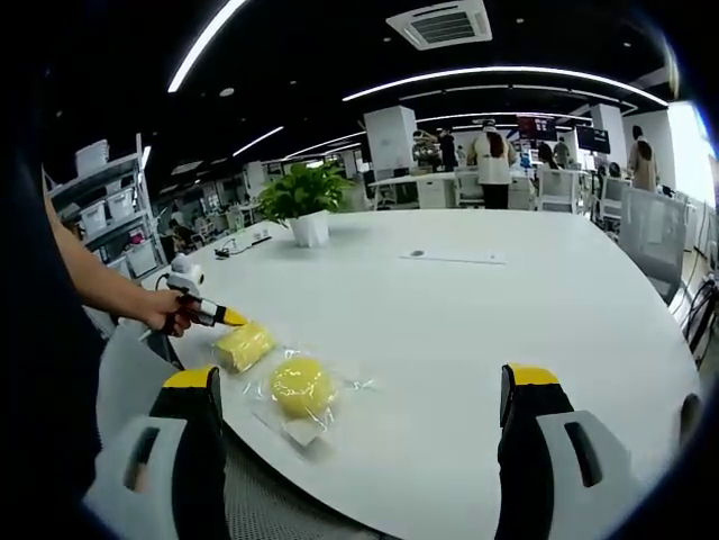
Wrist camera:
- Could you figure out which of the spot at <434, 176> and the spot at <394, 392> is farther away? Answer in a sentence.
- The spot at <434, 176> lies farther out.
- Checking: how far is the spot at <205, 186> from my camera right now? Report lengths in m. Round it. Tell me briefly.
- 5.1 metres from the camera.
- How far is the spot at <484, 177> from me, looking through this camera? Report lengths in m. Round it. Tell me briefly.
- Close to 2.3 metres.
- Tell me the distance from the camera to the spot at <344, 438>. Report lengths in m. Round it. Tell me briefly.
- 0.2 metres from the camera.
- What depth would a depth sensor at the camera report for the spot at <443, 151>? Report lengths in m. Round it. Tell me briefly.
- About 3.6 metres.
